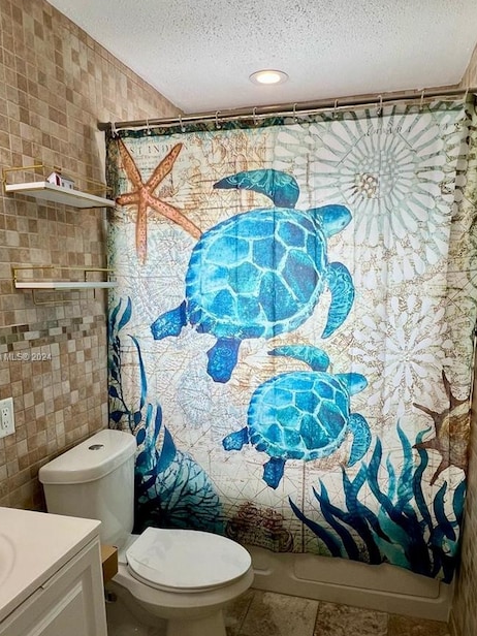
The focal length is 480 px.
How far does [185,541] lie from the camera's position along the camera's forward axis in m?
1.79

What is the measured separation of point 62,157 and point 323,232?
1.02 meters

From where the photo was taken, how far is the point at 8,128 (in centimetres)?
159

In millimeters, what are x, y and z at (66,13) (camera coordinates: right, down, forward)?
(-620, -1092, 1835)

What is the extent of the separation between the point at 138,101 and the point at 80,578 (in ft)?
6.79

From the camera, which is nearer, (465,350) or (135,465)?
(465,350)

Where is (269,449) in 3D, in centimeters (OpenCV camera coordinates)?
(13, 56, 198)

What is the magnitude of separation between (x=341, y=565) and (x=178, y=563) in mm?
807

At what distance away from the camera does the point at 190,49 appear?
208 centimetres

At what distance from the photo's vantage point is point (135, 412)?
2.11 m

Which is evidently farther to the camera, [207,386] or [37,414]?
[207,386]

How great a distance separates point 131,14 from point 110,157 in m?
0.51

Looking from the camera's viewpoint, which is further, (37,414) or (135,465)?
(135,465)

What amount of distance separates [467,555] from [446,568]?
0.18 m

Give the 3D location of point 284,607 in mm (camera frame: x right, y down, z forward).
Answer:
(206, 1298, 2026)

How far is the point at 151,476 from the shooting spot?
6.98ft

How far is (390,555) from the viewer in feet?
6.30

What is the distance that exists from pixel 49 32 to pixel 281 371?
4.86 feet

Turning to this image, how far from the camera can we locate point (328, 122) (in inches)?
71.9

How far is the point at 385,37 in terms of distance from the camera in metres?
2.00

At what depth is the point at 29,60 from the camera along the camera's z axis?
1.68 m
